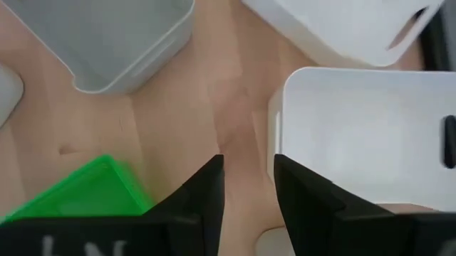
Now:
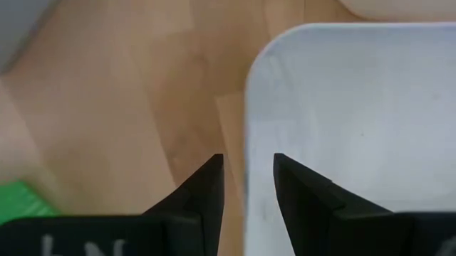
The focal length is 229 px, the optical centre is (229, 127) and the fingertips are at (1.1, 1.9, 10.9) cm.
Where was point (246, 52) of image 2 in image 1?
[269, 89]
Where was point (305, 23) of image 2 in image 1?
[304, 66]
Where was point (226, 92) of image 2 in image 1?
[257, 110]
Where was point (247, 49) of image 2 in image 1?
[269, 87]
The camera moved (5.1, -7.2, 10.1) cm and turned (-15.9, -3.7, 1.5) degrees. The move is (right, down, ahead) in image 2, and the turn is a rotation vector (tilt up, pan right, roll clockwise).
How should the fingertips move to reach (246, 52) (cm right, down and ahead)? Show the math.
Same point in image 1: (269, 89)
Lens distortion: small
With the camera's turn undone = (269, 89) rotated by (15.9, 3.7, -1.5) degrees = (287, 16)
Disparity in x = 287 - 246 = 41 px
Pixels from centre = 287 - 229 = 58 px
Depth = (focal length × move right - pixels from centre × move ahead) / disparity = (229 × 5.1 - 58 × 10.1) / 41 = (1167.9 - 585.8) / 41 = 582.1 / 41 = 14.2 cm
Right of the camera = (x - centre x) × depth / focal length = (246 - 229) × 14.2 / 229 = 1.1 cm
Down from the camera = (y - centre y) × depth / focal length = (52 - 127) × 14.2 / 229 = -4.7 cm
From the fingertips = (right, down, depth) - fingertips = (1.1, -4.7, 14.2) - (1.1, 1.9, 10.9) = (0.0, -6.6, 3.3) cm
Between the fingers? no
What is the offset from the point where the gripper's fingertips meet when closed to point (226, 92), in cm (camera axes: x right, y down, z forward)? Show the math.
Same point in image 1: (257, 110)
Lens distortion: small
With the camera's turn undone = (257, 110) rotated by (15.9, 3.7, -1.5) degrees = (273, 41)
Disparity in y = 41 - 92 = -51 px
Pixels from centre = 41 - 127 = -86 px
Depth = (focal length × move down - pixels from centre × move ahead) / disparity = (229 × (-7.2) - (-86) × 10.1) / (-51) = (-1648.8 - (-868.6)) / (-51) = -780.2 / (-51) = 15.3 cm
Right of the camera = (x - centre x) × depth / focal length = (226 - 229) × 15.3 / 229 = -0.2 cm
Down from the camera = (y - centre y) × depth / focal length = (92 - 127) × 15.3 / 229 = -2.3 cm
From the fingertips = (right, down, depth) - fingertips = (-0.2, -2.3, 15.3) - (1.1, 1.9, 10.9) = (-1.3, -4.2, 4.4) cm
Between the fingers? no
